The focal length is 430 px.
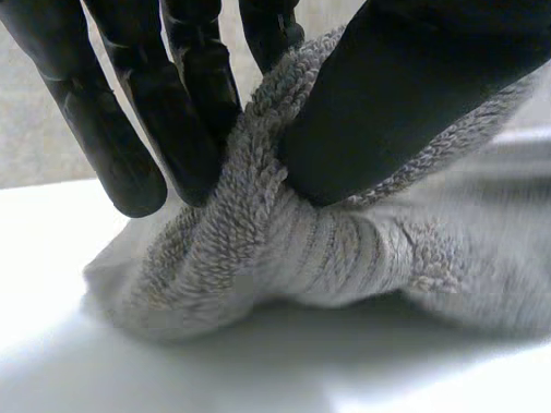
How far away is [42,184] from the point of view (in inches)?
21.91

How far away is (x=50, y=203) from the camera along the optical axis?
0.458m

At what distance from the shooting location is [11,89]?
52.5 centimetres

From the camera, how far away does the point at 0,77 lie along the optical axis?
1.703ft

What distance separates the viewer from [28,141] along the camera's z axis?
0.544 meters

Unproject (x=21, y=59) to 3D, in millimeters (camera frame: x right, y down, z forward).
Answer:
(-320, -186, 521)

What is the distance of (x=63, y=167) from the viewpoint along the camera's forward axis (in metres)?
0.563

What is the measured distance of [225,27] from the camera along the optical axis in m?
0.587

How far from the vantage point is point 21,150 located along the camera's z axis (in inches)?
21.41

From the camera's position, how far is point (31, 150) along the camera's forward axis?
54.7 centimetres
